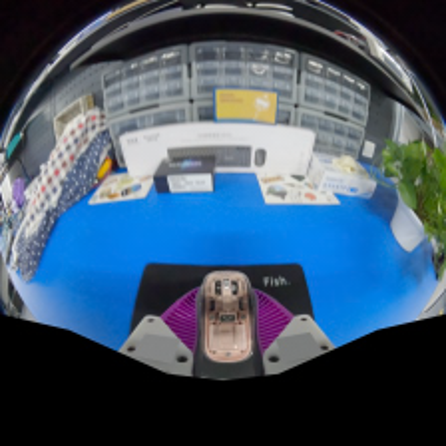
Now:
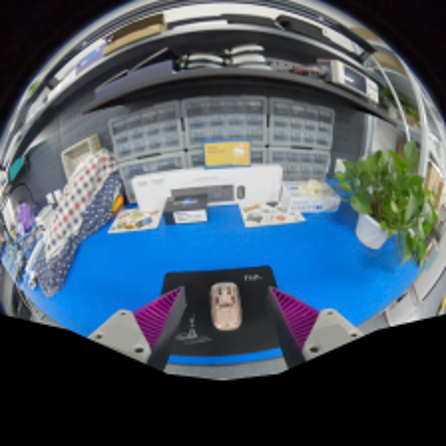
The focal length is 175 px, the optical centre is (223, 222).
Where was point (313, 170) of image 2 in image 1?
[346, 145]
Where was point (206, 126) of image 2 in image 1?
[219, 73]
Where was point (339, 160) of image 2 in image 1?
[368, 142]
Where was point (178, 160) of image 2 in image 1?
[180, 113]
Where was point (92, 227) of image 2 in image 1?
[73, 197]
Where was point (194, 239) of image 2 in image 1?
[192, 215]
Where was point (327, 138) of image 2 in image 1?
[363, 112]
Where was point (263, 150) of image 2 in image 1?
[291, 110]
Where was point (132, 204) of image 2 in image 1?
[122, 168]
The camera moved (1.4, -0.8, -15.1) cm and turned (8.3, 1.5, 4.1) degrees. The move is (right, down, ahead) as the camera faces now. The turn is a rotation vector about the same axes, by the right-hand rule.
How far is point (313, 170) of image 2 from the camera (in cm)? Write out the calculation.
Same point in image 1: (346, 145)
Lens distortion: too large to triangulate
Estimated depth ≈ 64.4 cm
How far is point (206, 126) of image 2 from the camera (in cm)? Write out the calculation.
Same point in image 1: (219, 73)
Lens distortion: too large to triangulate
Estimated depth ≈ 52.7 cm
